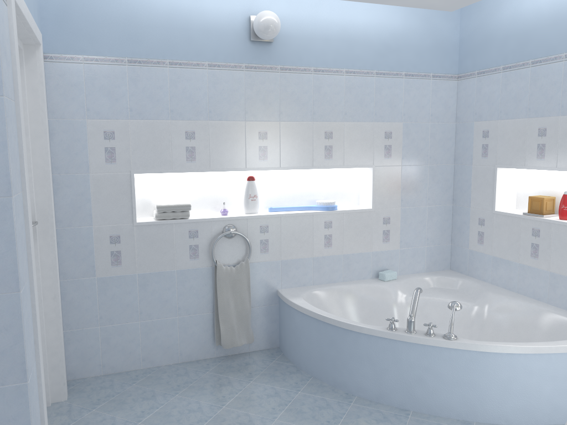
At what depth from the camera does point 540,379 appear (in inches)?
102

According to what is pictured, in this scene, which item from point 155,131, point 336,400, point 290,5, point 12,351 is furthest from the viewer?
point 290,5

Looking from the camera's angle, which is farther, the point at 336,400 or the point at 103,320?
the point at 103,320

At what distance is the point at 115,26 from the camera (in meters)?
3.02

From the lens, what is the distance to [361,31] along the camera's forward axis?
3.59m

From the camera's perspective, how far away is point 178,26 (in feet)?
10.3

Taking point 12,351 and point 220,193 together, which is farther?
point 220,193

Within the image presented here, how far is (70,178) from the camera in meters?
3.03

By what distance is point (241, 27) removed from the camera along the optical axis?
129 inches

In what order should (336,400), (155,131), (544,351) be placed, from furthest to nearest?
(155,131), (336,400), (544,351)

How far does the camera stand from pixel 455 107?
3.95 meters

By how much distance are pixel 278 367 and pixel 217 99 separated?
1.86 meters

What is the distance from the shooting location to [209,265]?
11.2 feet

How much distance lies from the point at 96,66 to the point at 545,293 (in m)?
3.23

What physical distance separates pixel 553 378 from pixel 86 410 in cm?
258

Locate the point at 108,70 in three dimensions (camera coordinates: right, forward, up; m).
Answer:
(-1.08, 3.03, 0.88)

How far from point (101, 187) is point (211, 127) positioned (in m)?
0.80

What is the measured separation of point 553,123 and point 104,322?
3.17 metres

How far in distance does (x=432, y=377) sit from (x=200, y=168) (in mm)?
1927

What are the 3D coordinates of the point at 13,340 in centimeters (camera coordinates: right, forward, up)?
(-95, 172, -45)

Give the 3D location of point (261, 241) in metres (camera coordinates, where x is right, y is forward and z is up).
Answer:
(-0.16, 3.52, -0.21)

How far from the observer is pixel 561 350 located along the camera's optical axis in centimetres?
257

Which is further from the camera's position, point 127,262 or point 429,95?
point 429,95
